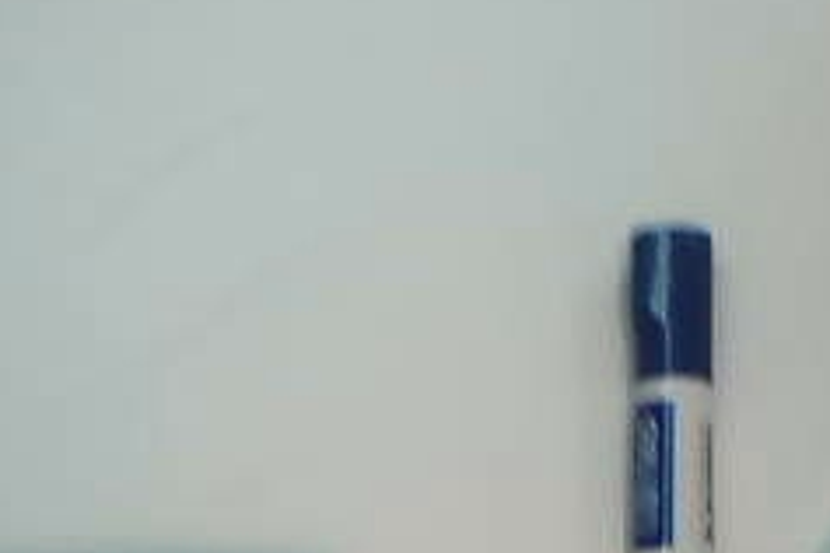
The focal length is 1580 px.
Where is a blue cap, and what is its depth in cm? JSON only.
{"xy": [667, 250], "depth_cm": 30.5}
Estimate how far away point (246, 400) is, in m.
0.312
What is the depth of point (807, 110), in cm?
32.6
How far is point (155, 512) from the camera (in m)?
0.307
